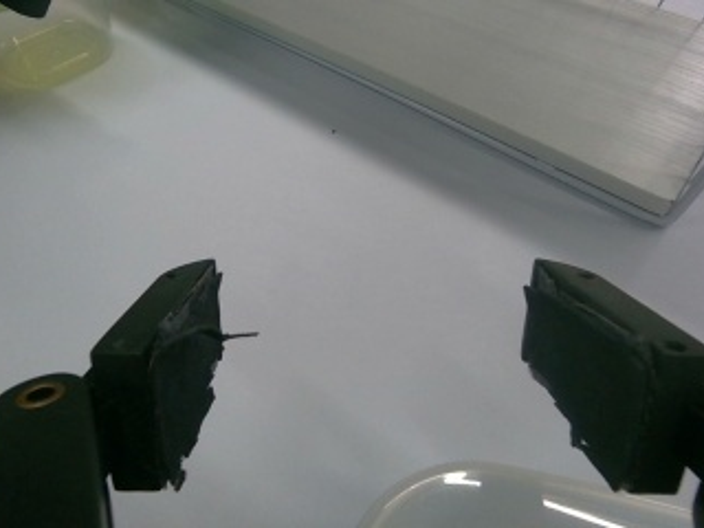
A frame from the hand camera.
Q: Tell me the distance between the camera and the white board at <482, 75>.
A: Approximately 260 millimeters.
Q: For the spot at <315, 346> and the spot at <309, 122>, which is farther from the camera?
A: The spot at <309, 122>, it's more distant.
Q: Is the spot at <133, 425> at less than 30 millimeters from the camera?
A: no
